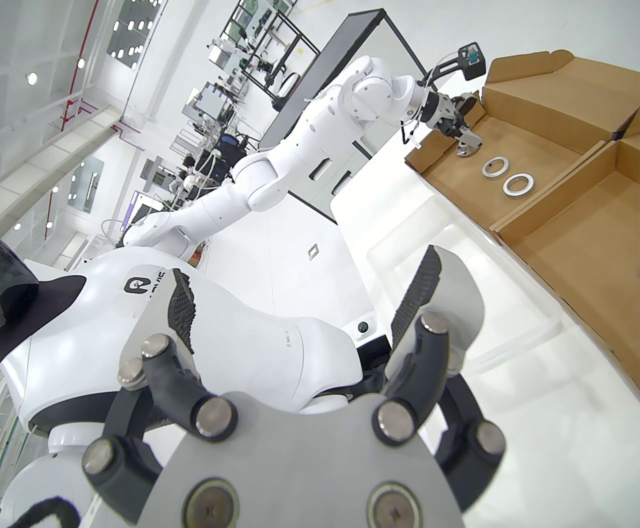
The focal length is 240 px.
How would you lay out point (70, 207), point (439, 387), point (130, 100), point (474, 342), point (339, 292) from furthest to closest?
1. point (70, 207)
2. point (130, 100)
3. point (339, 292)
4. point (474, 342)
5. point (439, 387)

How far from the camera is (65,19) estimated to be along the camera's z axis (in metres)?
3.16

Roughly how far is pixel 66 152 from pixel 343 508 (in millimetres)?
6281

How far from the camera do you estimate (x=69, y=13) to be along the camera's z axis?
3175mm

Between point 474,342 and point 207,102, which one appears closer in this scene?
point 474,342

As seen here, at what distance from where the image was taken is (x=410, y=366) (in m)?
0.06

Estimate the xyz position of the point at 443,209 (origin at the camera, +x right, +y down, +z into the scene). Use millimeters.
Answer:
(309, -97, 523)

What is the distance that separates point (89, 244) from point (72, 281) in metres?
6.13

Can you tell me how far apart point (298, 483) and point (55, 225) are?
7.11 meters

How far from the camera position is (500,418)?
0.33 m

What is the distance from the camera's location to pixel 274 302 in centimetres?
247.7

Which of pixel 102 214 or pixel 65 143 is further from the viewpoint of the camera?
pixel 102 214

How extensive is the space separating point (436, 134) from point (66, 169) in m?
5.97

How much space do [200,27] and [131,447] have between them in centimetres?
574.6

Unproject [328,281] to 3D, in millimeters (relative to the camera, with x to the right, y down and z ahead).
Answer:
(169, 225, 1923)

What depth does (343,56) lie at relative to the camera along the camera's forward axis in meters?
0.78

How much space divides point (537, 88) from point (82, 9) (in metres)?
6.19

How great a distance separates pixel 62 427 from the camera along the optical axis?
272 mm

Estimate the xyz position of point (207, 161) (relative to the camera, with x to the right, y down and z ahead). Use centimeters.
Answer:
(-123.7, -115.3, 300.5)

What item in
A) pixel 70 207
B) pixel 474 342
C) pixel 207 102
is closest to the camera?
pixel 474 342

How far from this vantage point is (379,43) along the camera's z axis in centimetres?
80.0

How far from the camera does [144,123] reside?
4.72 metres

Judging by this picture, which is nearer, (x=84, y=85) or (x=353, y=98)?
(x=353, y=98)
